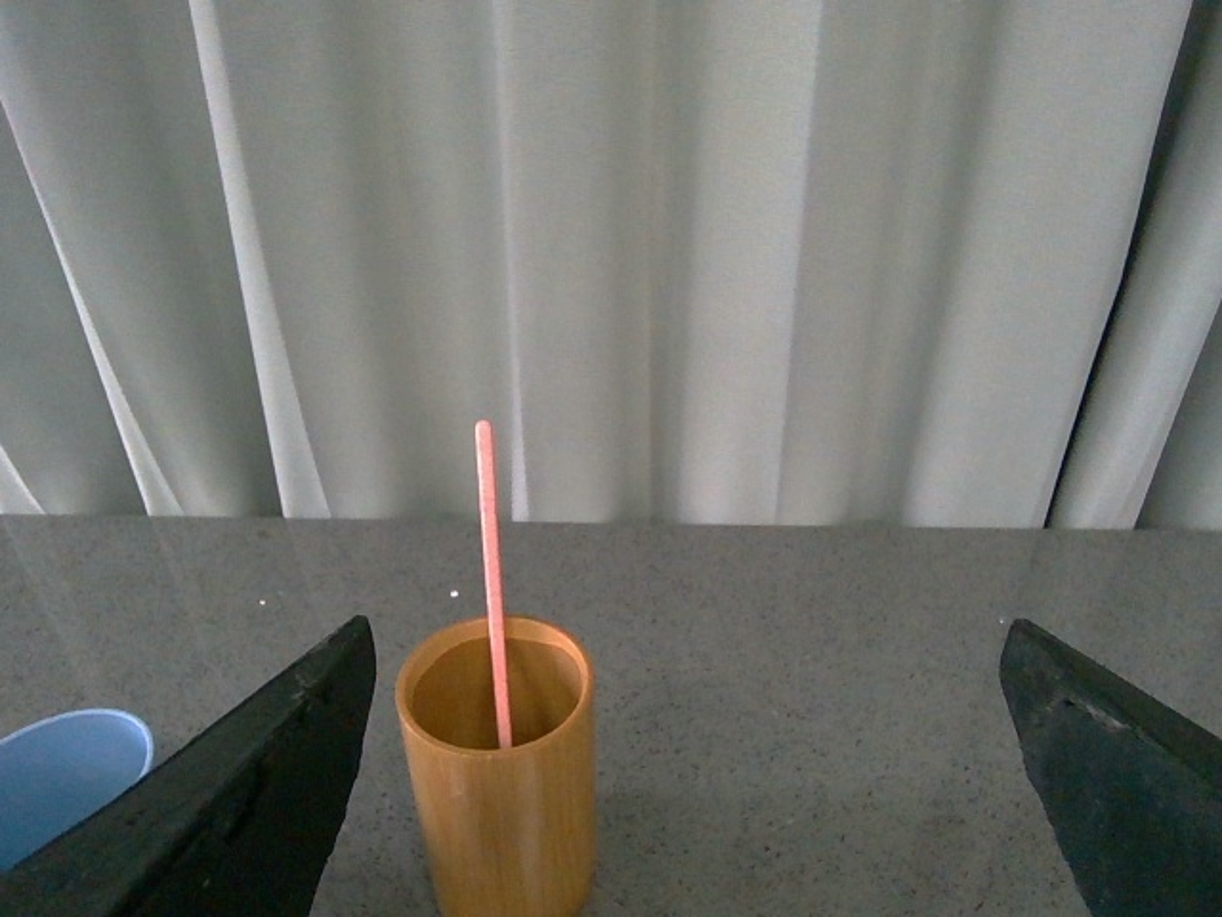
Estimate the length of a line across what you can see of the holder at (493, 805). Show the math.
Actual size: about 7.5 cm
Edges: (408, 769), (594, 765)
Apparent size = sqrt((594 - 408)^2 + (769 - 765)^2) = 186 px
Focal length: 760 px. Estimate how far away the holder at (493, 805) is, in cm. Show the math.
Depth = focal length * actual size / apparent size = 760 * 7.5 / 186 = 30.6 cm
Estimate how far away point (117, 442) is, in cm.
64.6
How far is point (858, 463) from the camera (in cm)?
62.7
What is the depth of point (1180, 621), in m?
0.535
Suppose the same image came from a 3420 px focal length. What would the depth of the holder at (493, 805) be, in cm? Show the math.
Depth = focal length * actual size / apparent size = 3420 * 7.5 / 186 = 137.9 cm
